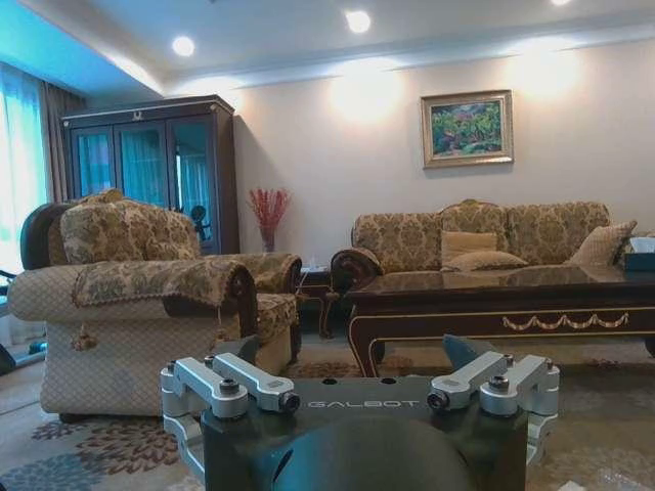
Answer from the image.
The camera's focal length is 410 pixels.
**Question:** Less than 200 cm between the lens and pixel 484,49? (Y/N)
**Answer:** N

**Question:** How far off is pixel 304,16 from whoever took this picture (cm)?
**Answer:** I'd estimate 324.4 cm.

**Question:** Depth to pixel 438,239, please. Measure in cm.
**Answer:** Estimated at 342.5 cm.

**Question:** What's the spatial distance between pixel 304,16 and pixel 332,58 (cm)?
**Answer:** They're about 64.3 cm apart.

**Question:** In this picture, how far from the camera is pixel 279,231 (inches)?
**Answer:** Close to 155.5 in.

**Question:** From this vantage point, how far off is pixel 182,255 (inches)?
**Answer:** Depth: 84.4 in.

